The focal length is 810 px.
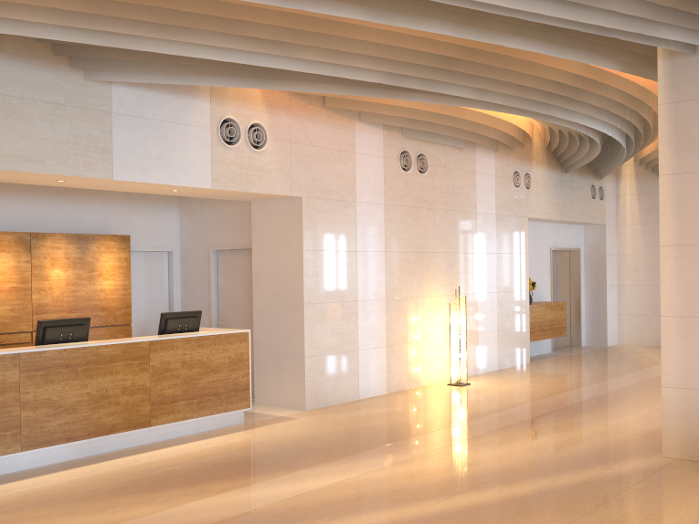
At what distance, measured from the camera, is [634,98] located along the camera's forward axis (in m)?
10.5

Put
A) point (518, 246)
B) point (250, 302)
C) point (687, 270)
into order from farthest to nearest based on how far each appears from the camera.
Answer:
point (518, 246) > point (250, 302) > point (687, 270)

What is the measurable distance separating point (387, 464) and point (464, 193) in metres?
6.48

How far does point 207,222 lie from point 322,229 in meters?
2.00

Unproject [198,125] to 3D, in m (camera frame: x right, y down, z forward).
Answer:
(-1.59, -1.44, 8.71)

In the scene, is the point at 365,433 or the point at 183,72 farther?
the point at 365,433

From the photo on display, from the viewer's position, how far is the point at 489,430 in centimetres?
839

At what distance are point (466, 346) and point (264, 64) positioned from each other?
19.6ft

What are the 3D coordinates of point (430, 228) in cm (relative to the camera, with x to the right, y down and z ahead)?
(121, -49, 1195)

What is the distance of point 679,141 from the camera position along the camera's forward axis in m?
6.92

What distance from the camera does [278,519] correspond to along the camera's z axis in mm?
5546

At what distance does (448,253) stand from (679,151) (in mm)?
5607

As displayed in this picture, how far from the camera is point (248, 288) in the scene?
1095 centimetres

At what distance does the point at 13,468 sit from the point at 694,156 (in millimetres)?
6468

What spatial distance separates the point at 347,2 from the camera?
227 inches

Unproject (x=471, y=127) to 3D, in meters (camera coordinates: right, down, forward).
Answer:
(1.83, -2.01, 12.03)

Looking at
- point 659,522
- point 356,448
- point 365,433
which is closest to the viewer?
point 659,522

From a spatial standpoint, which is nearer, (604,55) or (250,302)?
(604,55)

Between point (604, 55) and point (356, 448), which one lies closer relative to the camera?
point (604, 55)

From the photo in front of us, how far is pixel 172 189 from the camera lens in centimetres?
885

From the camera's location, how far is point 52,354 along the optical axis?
7399 millimetres

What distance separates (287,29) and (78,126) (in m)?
2.19

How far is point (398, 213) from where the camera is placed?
11356 mm
